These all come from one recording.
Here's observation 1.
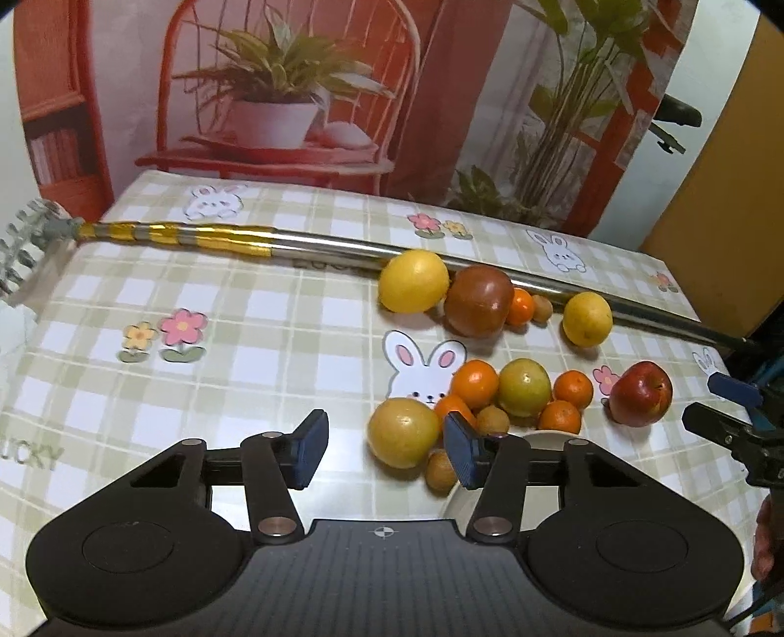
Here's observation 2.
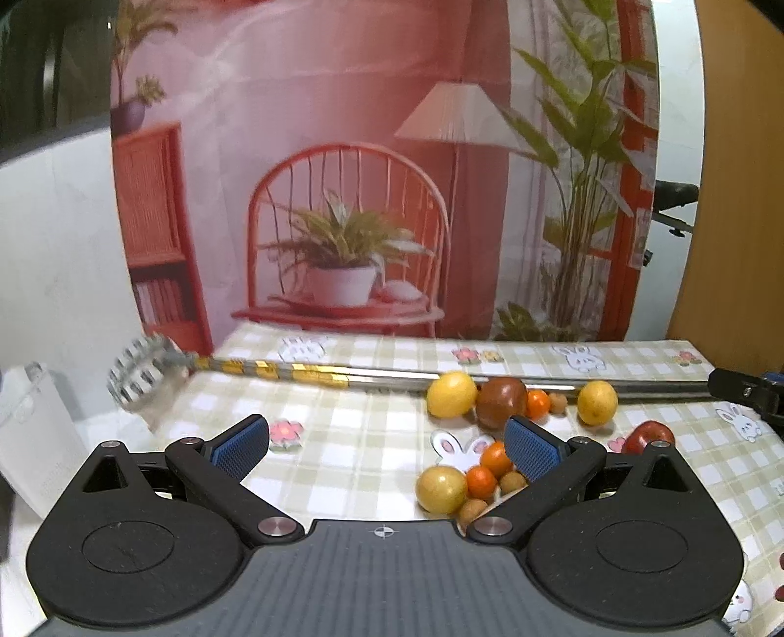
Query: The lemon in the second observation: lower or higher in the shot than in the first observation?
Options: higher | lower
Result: lower
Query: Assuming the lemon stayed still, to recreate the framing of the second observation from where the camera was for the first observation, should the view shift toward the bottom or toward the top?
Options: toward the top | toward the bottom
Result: toward the top
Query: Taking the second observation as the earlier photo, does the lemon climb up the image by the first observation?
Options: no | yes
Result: yes
